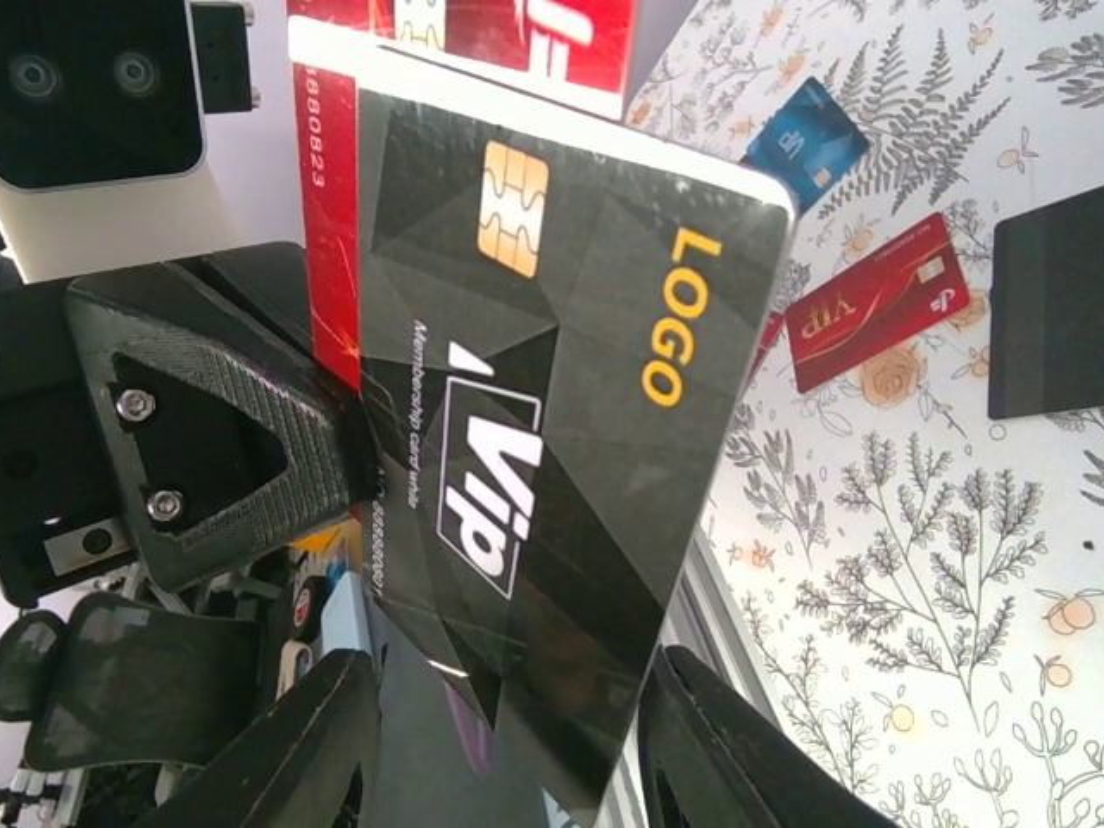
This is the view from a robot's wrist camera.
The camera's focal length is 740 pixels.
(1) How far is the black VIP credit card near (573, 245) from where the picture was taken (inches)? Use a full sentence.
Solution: The depth of the black VIP credit card near (573, 245) is 2.6 in.
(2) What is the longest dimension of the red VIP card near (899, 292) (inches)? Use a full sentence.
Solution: The real-world length of the red VIP card near (899, 292) comes to approximately 3.2 in.
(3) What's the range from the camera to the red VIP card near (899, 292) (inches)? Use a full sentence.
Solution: From the viewpoint of this photo, the red VIP card near (899, 292) is 12.9 in away.
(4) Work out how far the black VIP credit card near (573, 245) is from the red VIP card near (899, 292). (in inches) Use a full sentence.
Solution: The segment joining the black VIP credit card near (573, 245) and the red VIP card near (899, 292) has a length of 12.4 in.
